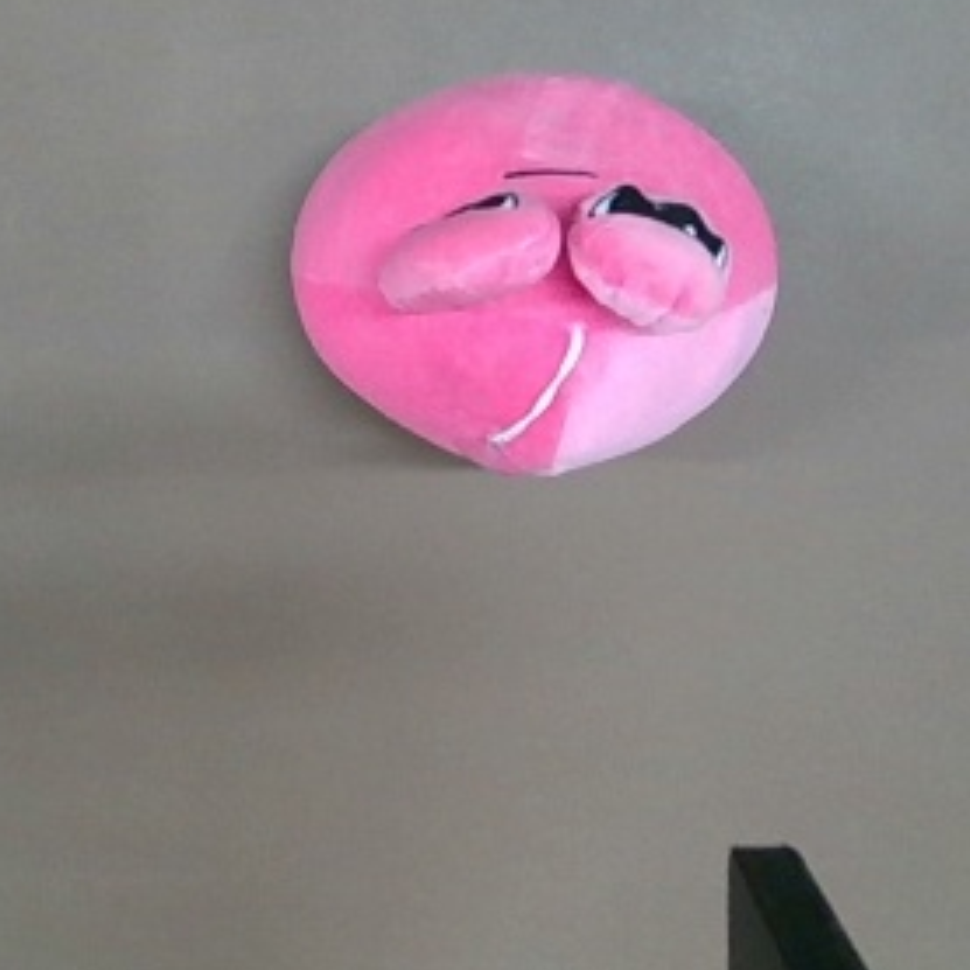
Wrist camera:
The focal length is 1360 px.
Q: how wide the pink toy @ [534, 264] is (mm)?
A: 174 millimetres
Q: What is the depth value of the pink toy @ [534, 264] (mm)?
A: 436 millimetres
